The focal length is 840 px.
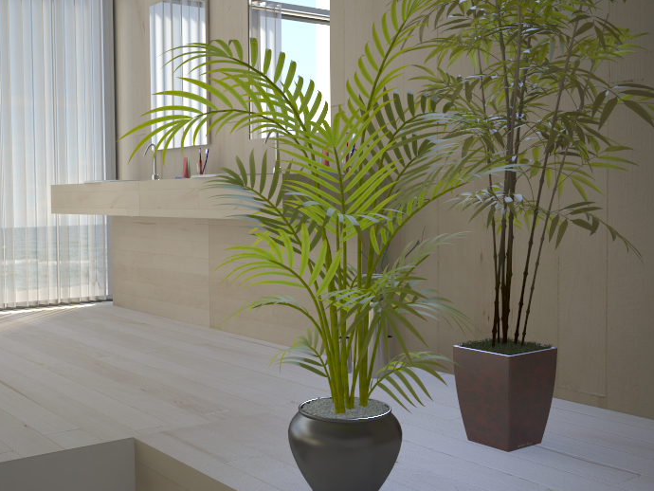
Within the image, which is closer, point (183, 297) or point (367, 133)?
point (367, 133)

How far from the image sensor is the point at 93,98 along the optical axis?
5.31 metres

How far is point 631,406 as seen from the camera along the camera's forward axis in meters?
2.69

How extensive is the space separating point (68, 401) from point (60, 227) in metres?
2.62

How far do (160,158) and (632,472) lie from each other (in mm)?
3555

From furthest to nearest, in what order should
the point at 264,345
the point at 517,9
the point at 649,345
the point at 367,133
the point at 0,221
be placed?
the point at 0,221
the point at 264,345
the point at 367,133
the point at 649,345
the point at 517,9

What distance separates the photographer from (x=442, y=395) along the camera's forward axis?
292cm

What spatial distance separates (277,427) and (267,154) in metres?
1.94

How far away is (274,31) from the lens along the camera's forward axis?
407 centimetres

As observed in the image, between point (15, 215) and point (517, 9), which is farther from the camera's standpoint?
point (15, 215)

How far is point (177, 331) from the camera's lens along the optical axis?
4.29m

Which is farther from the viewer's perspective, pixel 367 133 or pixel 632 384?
pixel 367 133

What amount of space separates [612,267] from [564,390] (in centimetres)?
46

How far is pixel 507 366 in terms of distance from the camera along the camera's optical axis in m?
2.24

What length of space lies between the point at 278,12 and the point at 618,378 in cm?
234

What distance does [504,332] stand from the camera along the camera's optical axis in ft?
7.80

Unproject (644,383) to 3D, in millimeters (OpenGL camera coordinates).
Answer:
(969, -422, -2652)

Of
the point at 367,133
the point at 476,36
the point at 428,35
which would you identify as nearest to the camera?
the point at 476,36

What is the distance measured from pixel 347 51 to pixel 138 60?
2.02 m

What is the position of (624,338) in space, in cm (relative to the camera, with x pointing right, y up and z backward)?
(93, -29, -270)

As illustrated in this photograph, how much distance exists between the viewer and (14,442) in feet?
7.65

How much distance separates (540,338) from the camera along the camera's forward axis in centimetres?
294

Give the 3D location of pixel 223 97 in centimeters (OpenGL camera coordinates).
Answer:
(-23, 33, -187)
